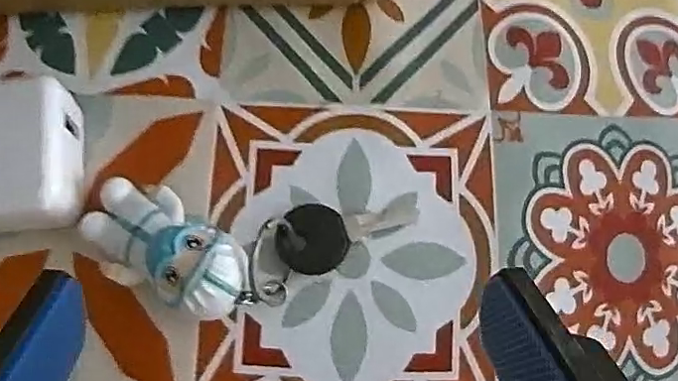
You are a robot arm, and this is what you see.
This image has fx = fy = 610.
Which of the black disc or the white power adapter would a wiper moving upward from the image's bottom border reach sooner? the black disc
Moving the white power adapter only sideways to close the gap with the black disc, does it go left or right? right
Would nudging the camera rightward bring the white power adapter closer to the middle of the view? no
